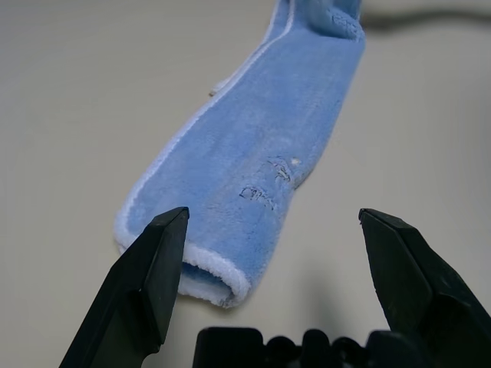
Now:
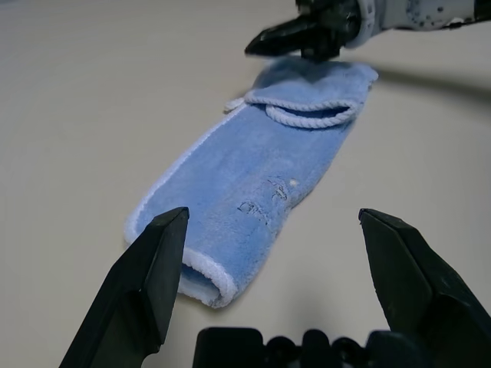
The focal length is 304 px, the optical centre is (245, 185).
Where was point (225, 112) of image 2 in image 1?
[210, 94]
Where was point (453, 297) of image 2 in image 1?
on the gripper
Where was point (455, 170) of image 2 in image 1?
[462, 133]
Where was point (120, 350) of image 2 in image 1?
on the gripper
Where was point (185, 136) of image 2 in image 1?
[169, 122]
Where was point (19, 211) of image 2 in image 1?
out of view
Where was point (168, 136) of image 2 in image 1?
[151, 124]
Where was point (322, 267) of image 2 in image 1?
[335, 252]
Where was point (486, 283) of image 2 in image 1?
out of view
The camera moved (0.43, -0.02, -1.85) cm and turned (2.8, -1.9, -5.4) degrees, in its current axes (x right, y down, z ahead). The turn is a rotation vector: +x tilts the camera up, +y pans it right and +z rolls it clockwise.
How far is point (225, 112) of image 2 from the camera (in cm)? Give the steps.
Same point in image 1: (210, 94)
Lens distortion: small
Without the rotation = (210, 94) rotated by (-2.8, 1.9, 5.4) degrees = (228, 108)
Disparity in y = 108 - 112 = -4 px, too small to triangulate
Estimated depth: about 29.5 cm
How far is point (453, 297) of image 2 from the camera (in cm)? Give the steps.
Same point in image 1: it moves with the camera, so can't triangulate
Estimated depth: about 6.8 cm
